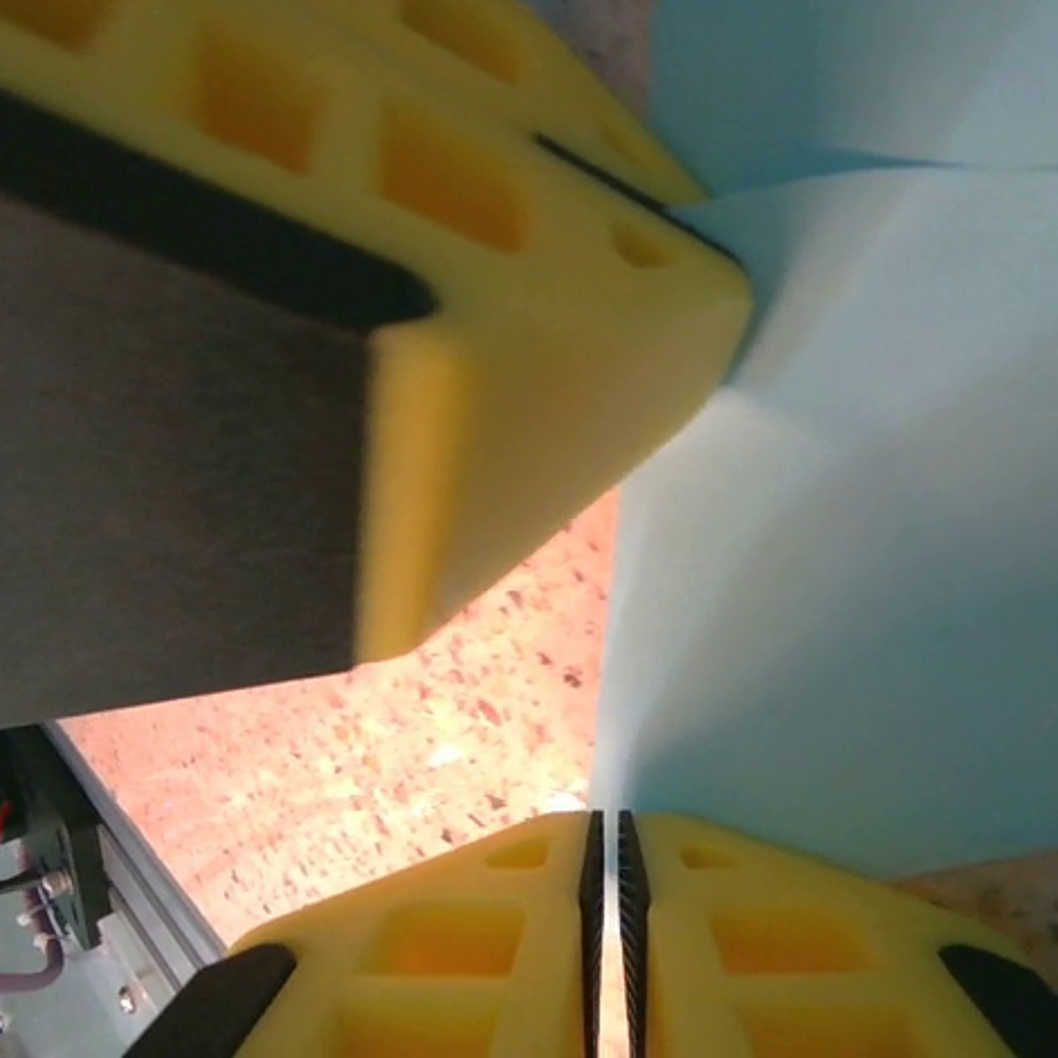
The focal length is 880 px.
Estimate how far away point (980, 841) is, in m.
0.074
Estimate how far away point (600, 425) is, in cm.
6.4
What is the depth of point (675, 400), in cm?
7.4
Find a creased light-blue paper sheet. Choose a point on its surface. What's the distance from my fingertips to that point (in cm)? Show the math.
Where the fingertips would meet: pixel (611, 854), depth ≈ 9.3 cm
Creased light-blue paper sheet: pixel (962, 598), depth ≈ 7.0 cm
Ahead = object depth − fingertip depth = 7.0 − 9.3 = -2.3 cm
Right of the fingertips ≈ 2.8 cm
Down from the fingertips ≈ -2.9 cm
Distance = √(ahead² + right² + down²) = √((-2.3)² + 2.8² + (-2.9)²) = 4.6 cm
